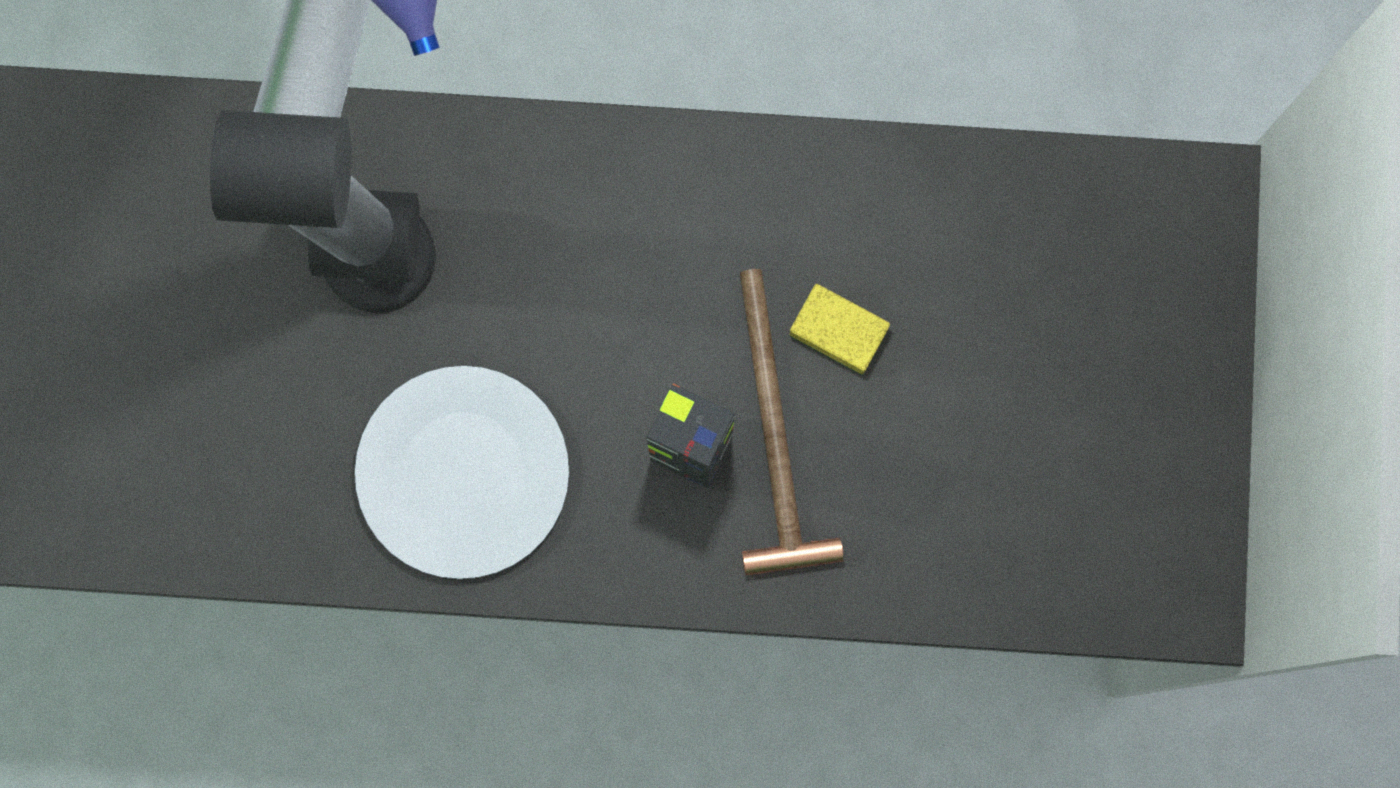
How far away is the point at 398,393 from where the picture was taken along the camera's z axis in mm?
2829

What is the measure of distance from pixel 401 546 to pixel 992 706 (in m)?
1.240

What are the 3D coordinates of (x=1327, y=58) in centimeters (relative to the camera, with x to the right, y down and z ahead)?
(97.0, -51.9, 387.8)

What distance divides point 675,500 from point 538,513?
0.508 ft

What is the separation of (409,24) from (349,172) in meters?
0.501

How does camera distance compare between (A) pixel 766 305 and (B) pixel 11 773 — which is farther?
(B) pixel 11 773

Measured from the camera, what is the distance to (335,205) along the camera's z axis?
219.0cm

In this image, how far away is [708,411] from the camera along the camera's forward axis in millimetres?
2632

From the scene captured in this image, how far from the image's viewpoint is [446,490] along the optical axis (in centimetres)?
282.7

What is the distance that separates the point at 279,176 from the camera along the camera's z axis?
2170mm

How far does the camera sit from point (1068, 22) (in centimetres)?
388.6

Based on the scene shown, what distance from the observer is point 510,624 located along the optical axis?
3.750m

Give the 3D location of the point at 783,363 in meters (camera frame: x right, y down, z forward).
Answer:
(0.095, -0.035, 2.852)

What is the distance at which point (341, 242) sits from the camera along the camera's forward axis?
8.167 feet

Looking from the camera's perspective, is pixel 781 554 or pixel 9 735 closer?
pixel 781 554

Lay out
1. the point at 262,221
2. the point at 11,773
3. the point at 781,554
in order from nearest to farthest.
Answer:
1. the point at 262,221
2. the point at 781,554
3. the point at 11,773

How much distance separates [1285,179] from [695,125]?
0.667 m

